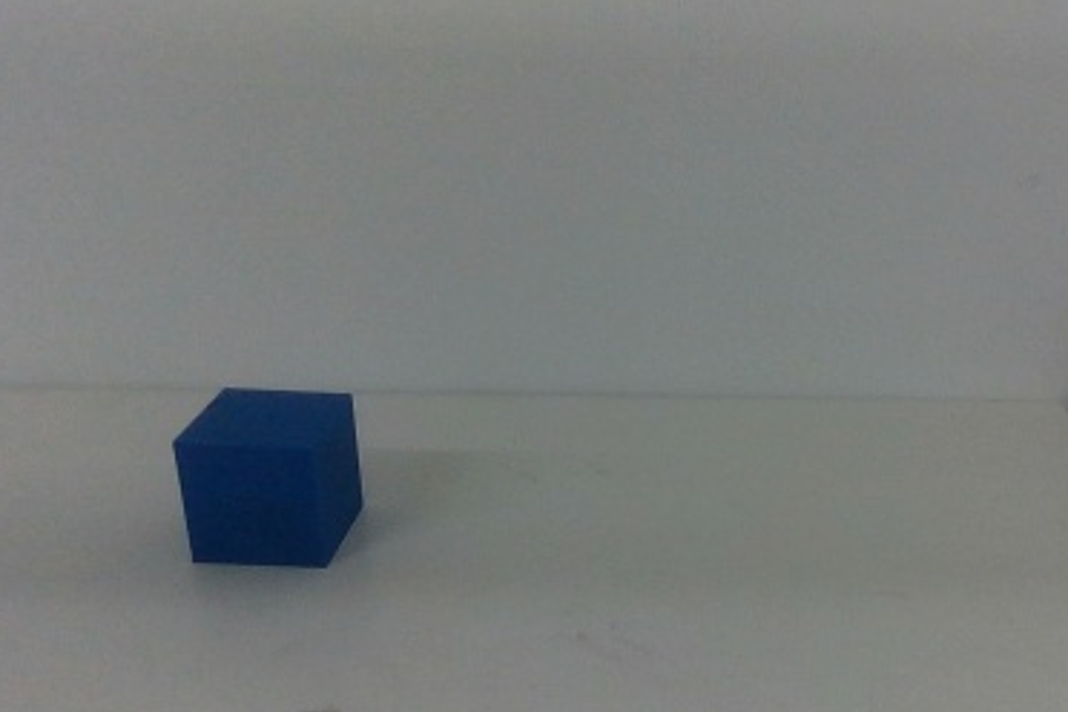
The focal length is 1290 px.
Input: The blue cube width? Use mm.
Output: 71
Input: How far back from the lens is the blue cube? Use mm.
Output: 476
